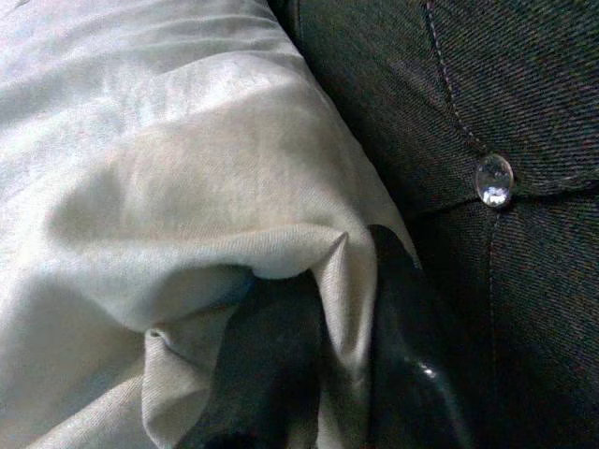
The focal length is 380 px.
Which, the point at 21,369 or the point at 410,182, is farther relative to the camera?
the point at 410,182

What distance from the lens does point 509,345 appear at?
138mm

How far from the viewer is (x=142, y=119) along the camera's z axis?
0.120 meters

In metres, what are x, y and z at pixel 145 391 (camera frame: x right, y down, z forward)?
(-0.028, 0.031, 0.068)

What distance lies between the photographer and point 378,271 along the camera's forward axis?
67 mm

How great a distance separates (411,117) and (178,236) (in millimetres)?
124

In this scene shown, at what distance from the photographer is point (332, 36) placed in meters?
0.216

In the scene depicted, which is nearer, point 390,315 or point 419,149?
point 390,315

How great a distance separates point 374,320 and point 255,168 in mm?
37

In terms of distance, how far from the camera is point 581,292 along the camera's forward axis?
106mm

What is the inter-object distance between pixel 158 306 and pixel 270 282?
0.020m

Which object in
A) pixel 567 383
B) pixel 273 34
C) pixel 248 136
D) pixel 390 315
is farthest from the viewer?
pixel 273 34

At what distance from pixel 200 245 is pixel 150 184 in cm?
1.8

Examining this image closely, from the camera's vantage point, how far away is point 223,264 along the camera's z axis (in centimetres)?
6.6

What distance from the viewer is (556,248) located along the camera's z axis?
11.0 centimetres

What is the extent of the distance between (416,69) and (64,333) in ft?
0.468

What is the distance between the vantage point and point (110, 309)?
0.224 ft

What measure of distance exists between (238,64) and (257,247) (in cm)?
8.4

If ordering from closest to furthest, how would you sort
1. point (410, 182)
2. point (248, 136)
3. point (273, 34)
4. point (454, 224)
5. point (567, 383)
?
point (248, 136) → point (567, 383) → point (454, 224) → point (410, 182) → point (273, 34)

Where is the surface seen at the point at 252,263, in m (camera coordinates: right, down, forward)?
(-0.008, 0.007, 0.066)

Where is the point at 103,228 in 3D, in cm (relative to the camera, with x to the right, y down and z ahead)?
(-3.6, 0.2, 6.8)

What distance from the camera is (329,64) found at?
0.229 m

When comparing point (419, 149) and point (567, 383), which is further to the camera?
point (419, 149)
